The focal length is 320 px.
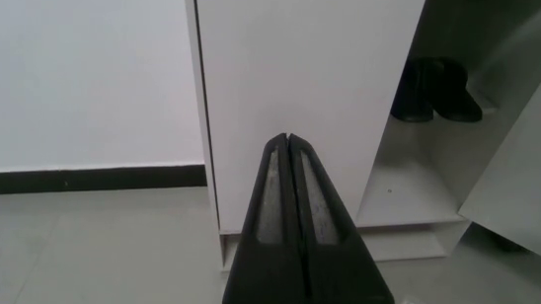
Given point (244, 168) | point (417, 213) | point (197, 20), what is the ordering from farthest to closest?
1. point (417, 213)
2. point (244, 168)
3. point (197, 20)

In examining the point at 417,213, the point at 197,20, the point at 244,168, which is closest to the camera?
the point at 197,20

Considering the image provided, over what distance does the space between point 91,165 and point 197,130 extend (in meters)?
0.29

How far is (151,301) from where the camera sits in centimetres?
63.6

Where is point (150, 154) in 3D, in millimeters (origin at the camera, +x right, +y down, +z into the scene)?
(-299, 7, 794)

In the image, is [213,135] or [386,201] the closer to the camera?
[213,135]

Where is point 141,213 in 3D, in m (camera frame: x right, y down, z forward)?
(-0.319, 0.153, 0.783)

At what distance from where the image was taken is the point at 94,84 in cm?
67.3

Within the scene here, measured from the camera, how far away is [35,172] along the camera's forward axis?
2.558 ft

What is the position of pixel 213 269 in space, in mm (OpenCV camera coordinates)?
(-124, 256, 688)

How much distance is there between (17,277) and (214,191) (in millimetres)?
529

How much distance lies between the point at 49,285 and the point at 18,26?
521mm

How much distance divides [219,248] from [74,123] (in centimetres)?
44.8

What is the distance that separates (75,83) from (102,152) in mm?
182

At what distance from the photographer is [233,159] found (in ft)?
1.50

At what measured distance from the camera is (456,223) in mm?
681

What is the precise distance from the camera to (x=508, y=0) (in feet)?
1.79

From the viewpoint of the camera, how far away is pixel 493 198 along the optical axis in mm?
587

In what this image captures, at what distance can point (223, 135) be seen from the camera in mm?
430

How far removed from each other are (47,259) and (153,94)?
0.44 m

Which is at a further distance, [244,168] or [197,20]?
[244,168]

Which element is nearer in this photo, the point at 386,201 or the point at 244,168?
the point at 244,168

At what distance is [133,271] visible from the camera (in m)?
0.68
